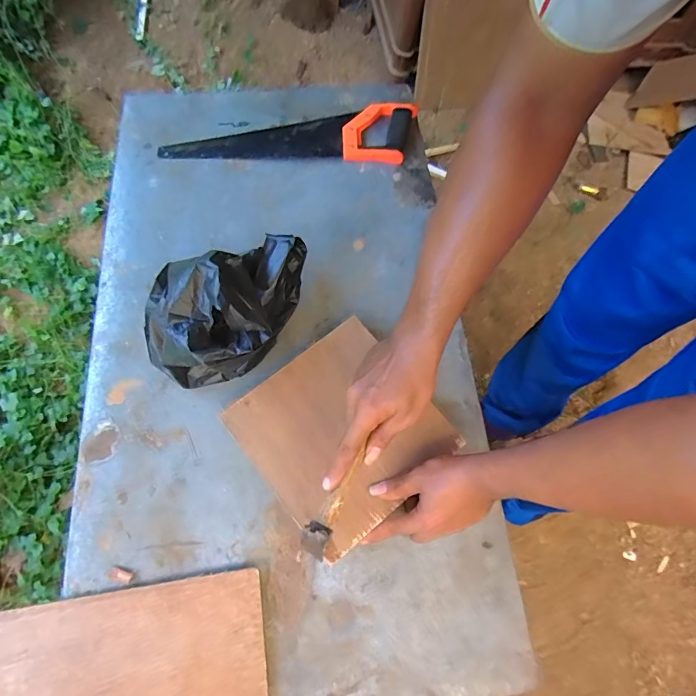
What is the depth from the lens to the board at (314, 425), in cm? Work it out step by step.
Opposite edges: (286, 363), (398, 506)
True size across the line of sight ≈ 22.6 cm
Apparent size = sqrt((398 - 286)^2 + (506 - 363)^2) = 182 px
Focal length ≈ 430 px
Distance from the camera = focal length * true size / apparent size = 430 * 22.6 / 182 = 53.4 cm
